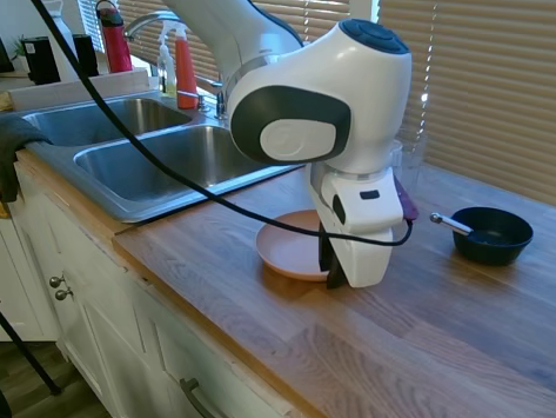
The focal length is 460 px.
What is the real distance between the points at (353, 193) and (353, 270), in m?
0.082
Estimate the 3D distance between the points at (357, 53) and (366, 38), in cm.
1.5
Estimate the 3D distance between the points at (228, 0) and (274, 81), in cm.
11.3
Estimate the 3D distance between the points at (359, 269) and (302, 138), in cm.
15.7
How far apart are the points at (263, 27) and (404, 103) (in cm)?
16.2
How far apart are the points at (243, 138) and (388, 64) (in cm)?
14.3
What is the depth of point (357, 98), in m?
0.418
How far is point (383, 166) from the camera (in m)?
0.484
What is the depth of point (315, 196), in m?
0.610
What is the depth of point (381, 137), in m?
0.451
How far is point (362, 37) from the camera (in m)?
0.398
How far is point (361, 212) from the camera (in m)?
0.471
